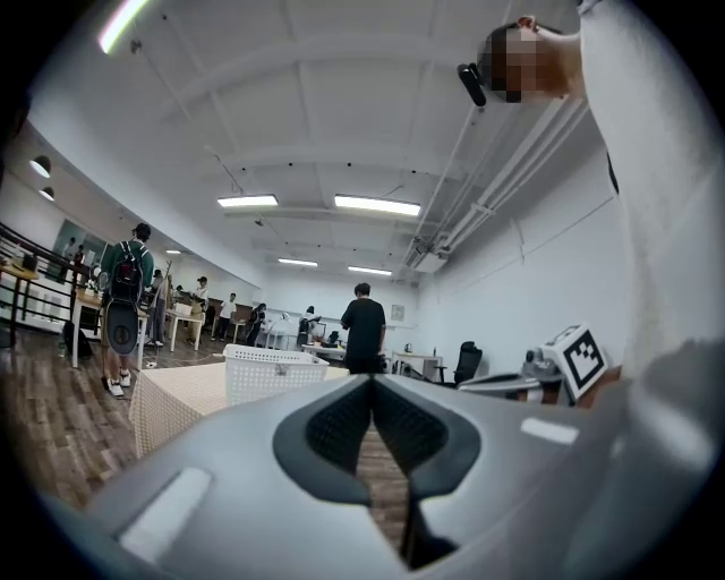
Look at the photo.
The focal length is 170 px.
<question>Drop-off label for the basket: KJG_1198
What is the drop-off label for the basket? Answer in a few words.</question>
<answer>KJG_1198</answer>
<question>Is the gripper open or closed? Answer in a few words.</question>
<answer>Closed, tips touching</answer>
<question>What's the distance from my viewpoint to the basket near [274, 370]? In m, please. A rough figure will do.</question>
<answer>0.5 meters</answer>
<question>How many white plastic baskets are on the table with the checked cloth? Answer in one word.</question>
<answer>One</answer>
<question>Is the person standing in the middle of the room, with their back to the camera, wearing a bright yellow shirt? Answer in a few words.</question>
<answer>No, it's black</answer>
